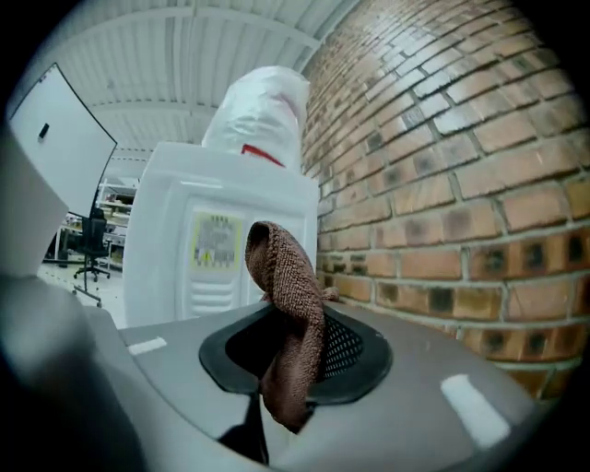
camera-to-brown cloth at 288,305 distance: 6.8 centimeters.
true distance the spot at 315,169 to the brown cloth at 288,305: 56.1 centimeters.
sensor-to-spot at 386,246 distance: 25.7 centimeters.
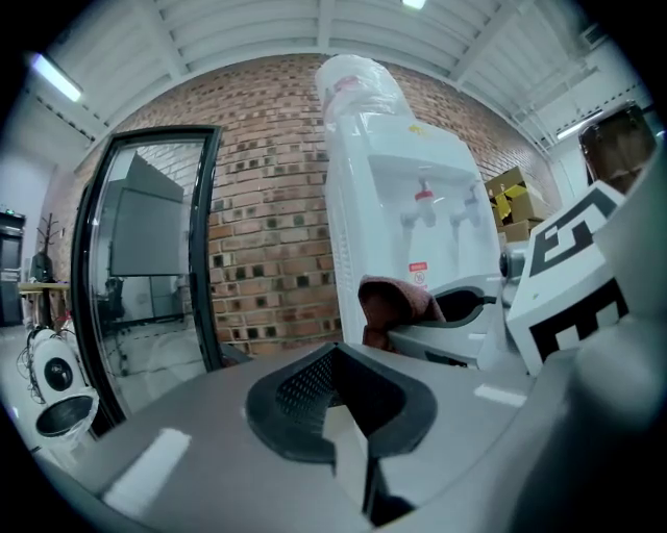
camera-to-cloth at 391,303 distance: 13.3 centimeters.
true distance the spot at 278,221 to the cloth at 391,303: 56.2 centimeters.
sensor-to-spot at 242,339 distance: 54.1 centimeters.
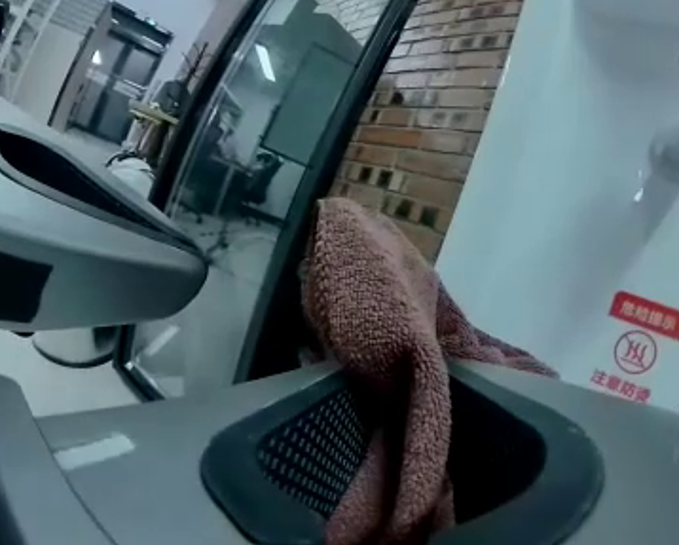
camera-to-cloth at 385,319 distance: 7.9 centimeters.
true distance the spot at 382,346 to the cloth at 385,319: 0.7 centimeters.
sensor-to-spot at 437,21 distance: 61.2 centimeters.
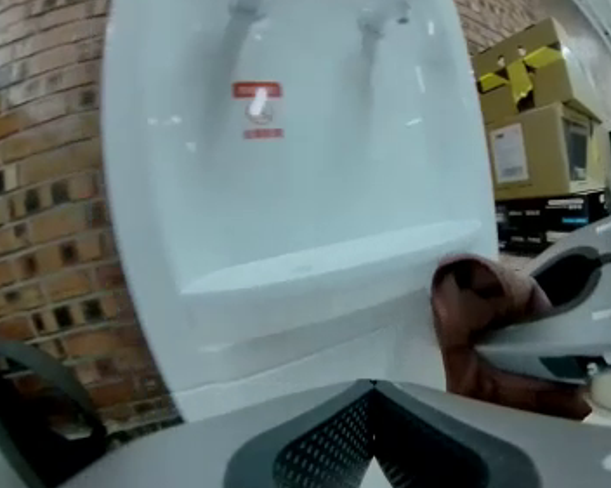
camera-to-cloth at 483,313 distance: 12.4 centimeters.
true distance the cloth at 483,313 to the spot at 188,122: 21.4 centimeters.
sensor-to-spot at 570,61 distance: 35.6 centimeters.
